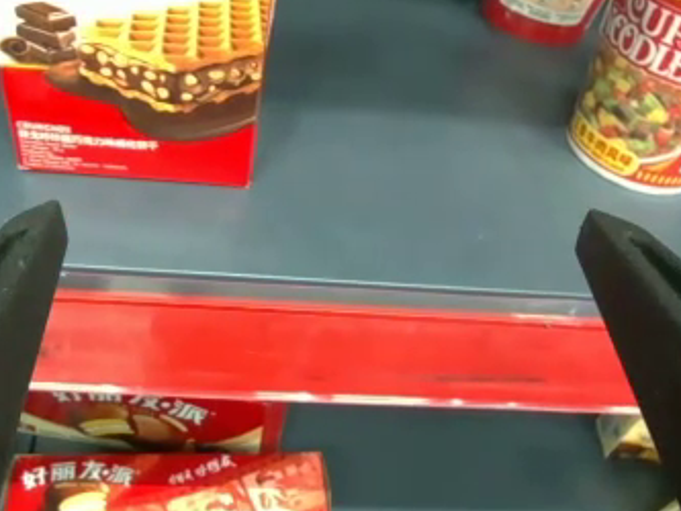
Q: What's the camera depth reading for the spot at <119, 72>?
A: 251 mm.
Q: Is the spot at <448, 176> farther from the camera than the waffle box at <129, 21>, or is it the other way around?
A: The spot at <448, 176>.
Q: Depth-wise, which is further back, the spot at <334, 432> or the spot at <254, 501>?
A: The spot at <334, 432>.
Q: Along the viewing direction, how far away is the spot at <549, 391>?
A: 290 mm.
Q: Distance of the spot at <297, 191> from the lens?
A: 298 mm.
